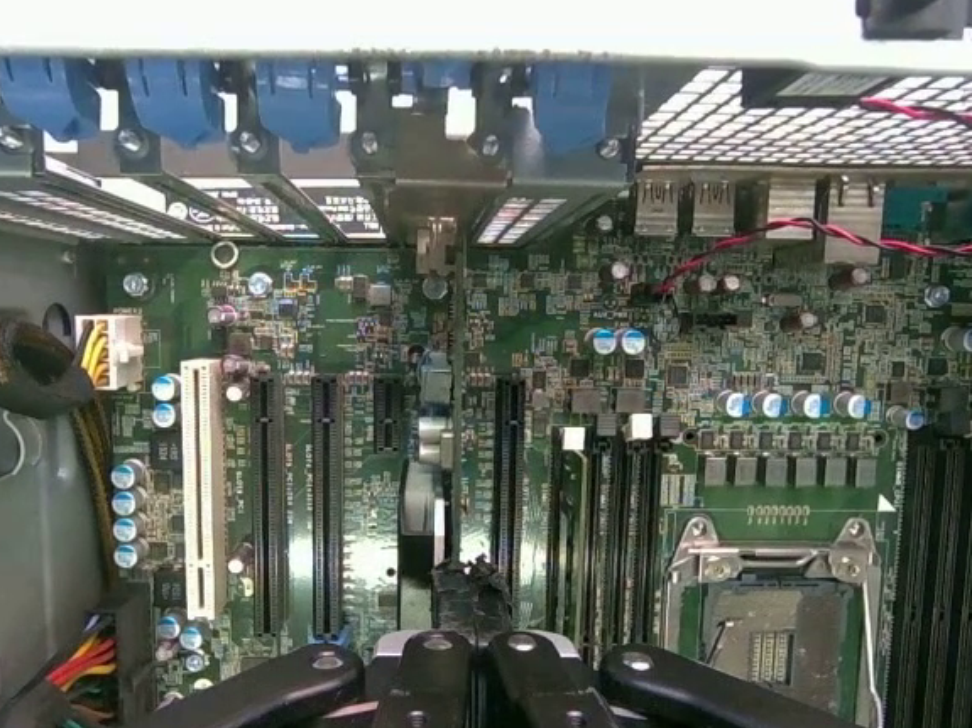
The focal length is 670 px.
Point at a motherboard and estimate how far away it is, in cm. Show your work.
Position in the image: (670, 465)
Edges: (113, 439), (905, 471)
Span in pixels = √((905 − 113)² + (471 − 439)²) = 793 px
True span ≈ 27.4 cm
Depth = focal length × true span ÷ span in pixels = 670 × 27.4 ÷ 793 = 23.2 cm
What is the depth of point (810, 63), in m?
0.073
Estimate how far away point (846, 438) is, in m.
0.228
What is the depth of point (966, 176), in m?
0.191
